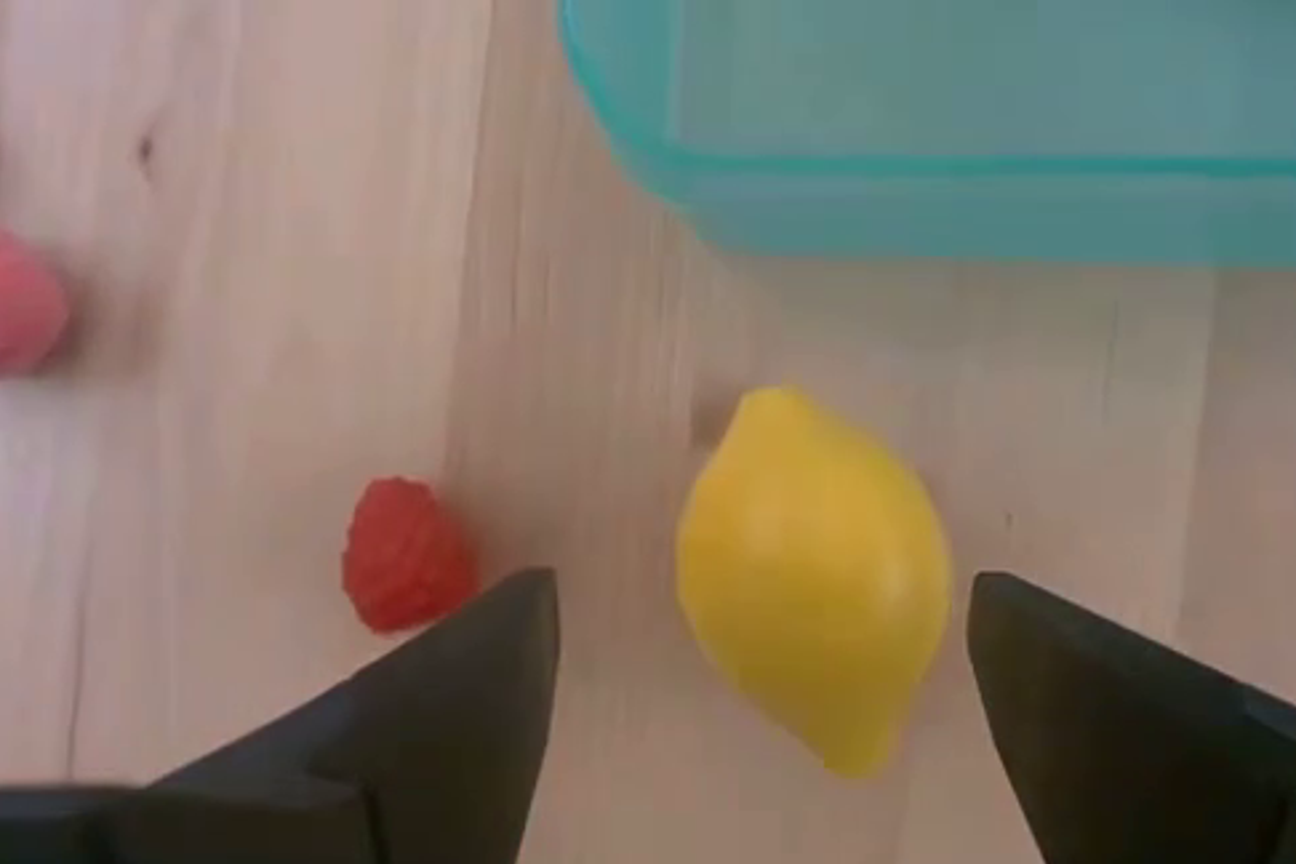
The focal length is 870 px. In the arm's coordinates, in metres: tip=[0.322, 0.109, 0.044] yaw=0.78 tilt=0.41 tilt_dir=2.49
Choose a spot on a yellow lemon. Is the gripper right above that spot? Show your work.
Yellow lemon: pixel (814, 574)
Going straight down, the gripper lands at: (773, 607)
Offset right in the image ≈ 0.006 m
Offset up in the image ≈ 0.006 m
Image right, in the arm's axes = (cos(yaw), sin(yaw)) = (cos(0.78), sin(0.78)) = (0.711, 0.703)
Image up, in the arm's axes = (-sin(yaw), cos(yaw)) = (-0.703, 0.711)
Move = offset right · image right + offset up · image up = 0.006 · (0.711, 0.703) + 0.006 · (-0.703, 0.711) = (0.000, 0.008) m
Goal = tip + move = (0.322, 0.109) + (0.000, 0.008) = (0.322, 0.117) m
Distance to move = √(0.000² + 0.008²) = 0.008 m
Lined up (within 0.02 m)? 0.008 < 0.02, so yes
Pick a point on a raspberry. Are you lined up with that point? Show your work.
Raspberry: pixel (409, 553)
Going straight down, the gripper lands at: (773, 607)
Offset right in the image ≈ -0.062 m
Offset up in the image ≈ 0.007 m
Image right, in the arm's axes = (cos(yaw), sin(yaw)) = (cos(0.78), sin(0.78)) = (0.711, 0.703)
Image up, in the arm's axes = (-sin(yaw), cos(yaw)) = (-0.703, 0.711)
Move = offset right · image right + offset up · image up = -0.062 · (0.711, 0.703) + 0.007 · (-0.703, 0.711) = (-0.049, -0.039) m
Goal = tip + move = (0.322, 0.109) + (-0.049, -0.039) = (0.273, 0.070) m
Distance to move = √((-0.049)² + (-0.039)²) = 0.063 m
Lined up (within 0.02 m)? 0.063 ≥ 0.02, so no
